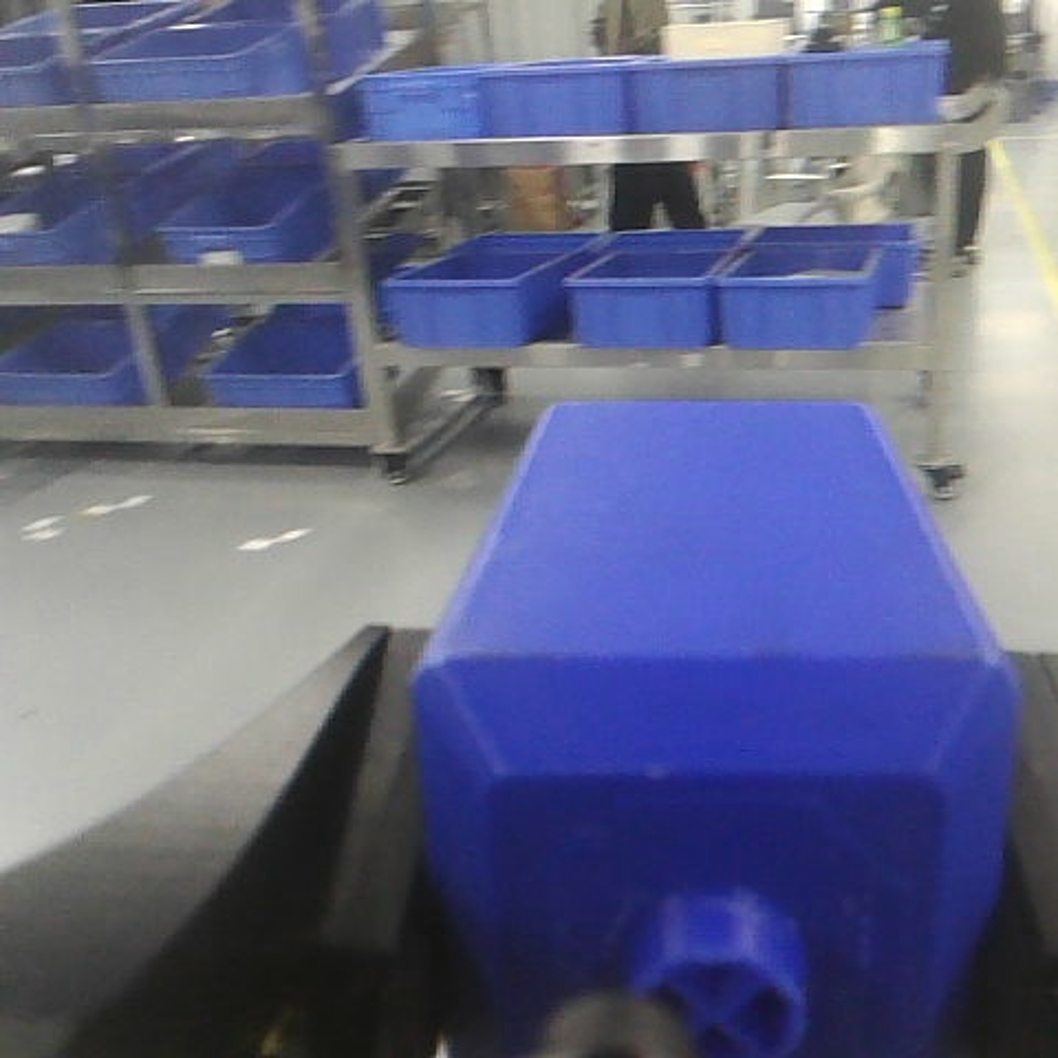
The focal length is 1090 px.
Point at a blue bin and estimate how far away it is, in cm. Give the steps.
Position in the image: (785, 296)
Edges: (721, 297), (876, 297)
Apparent size = 876 - 721 = 155 px
Real size ≈ 32.7 cm
Depth = focal length * real size / apparent size = 1090 * 32.7 / 155 = 230.0 cm
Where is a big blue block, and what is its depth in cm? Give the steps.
Position in the image: (717, 693)
Edges: (419, 730), (1015, 730)
Apparent size = 1015 - 419 = 596 px
Real size ≈ 4.3 cm
Depth = focal length * real size / apparent size = 1090 * 4.3 / 596 = 7.9 cm
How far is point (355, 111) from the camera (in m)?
2.512
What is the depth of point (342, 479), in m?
2.816
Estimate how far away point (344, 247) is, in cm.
253.8
